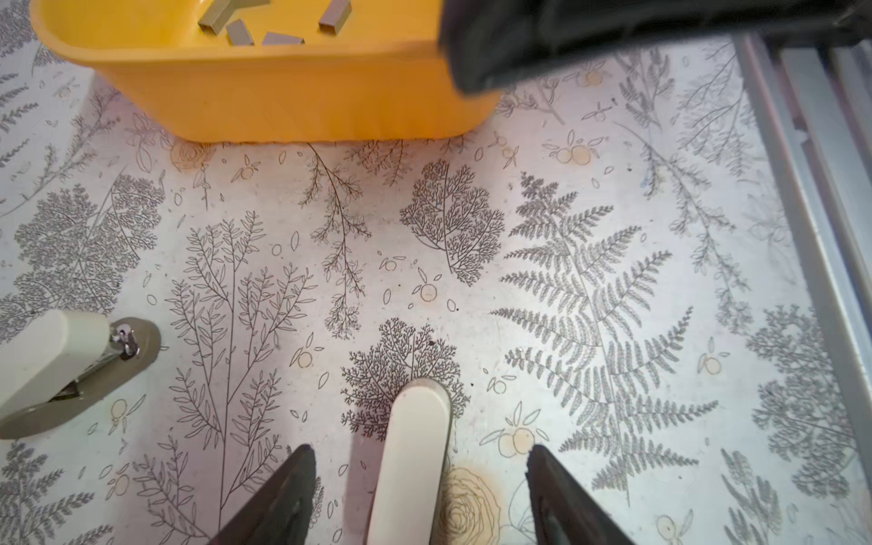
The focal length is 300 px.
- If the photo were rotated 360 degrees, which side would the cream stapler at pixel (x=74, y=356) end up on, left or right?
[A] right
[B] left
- B
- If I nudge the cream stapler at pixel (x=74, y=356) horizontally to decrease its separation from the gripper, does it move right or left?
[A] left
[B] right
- B
